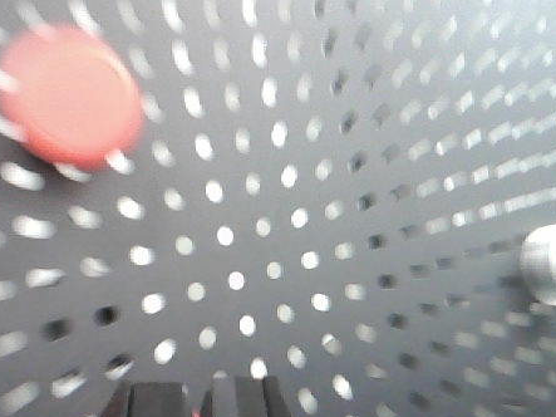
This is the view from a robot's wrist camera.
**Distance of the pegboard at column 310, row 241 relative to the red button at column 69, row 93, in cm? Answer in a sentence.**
The segment joining the red button at column 69, row 93 and the pegboard at column 310, row 241 has a length of 10.2 centimeters.

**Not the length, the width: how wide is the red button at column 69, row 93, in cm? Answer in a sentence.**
The estimated width of the red button at column 69, row 93 is 3.6 centimeters.

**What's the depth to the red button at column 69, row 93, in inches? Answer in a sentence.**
The camera is separated from the red button at column 69, row 93 by 6.7 inches.

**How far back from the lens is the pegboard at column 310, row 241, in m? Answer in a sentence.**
The estimated depth of the pegboard at column 310, row 241 from the camera is 0.225 meters.

